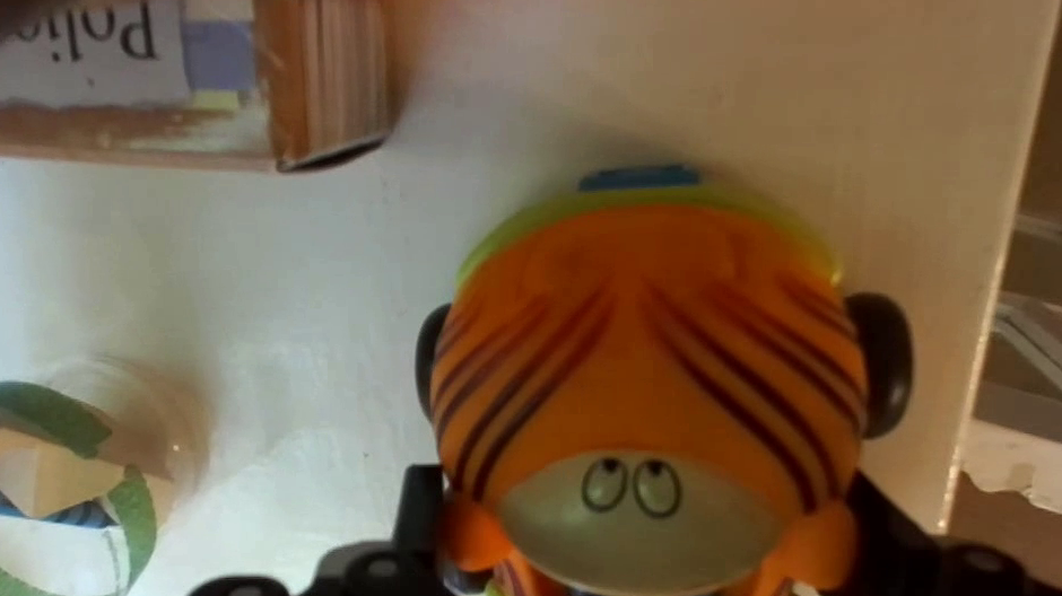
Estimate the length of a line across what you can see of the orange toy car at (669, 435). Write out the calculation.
Real size ≈ 8.7 cm
Endpoints: (424, 324), (850, 517)
Apparent size = sqrt((850 - 424)^2 + (517 - 324)^2) = 468 px
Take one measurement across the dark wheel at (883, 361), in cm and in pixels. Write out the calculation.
Real size ≈ 2.5 cm
Endpoints: (874, 293), (893, 426)
Apparent size = sqrt((893 - 874)^2 + (426 - 293)^2) = 134 px
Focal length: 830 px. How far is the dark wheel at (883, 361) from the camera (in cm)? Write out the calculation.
Distance = focal length * real size / apparent size = 830 * 2.5 / 134 = 15.5 cm
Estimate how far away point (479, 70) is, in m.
0.17
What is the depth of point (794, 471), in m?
0.13
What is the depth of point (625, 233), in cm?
14.1
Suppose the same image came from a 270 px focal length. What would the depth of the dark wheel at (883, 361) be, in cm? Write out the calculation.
Distance = focal length * real size / apparent size = 270 * 2.5 / 134 = 5.0 cm
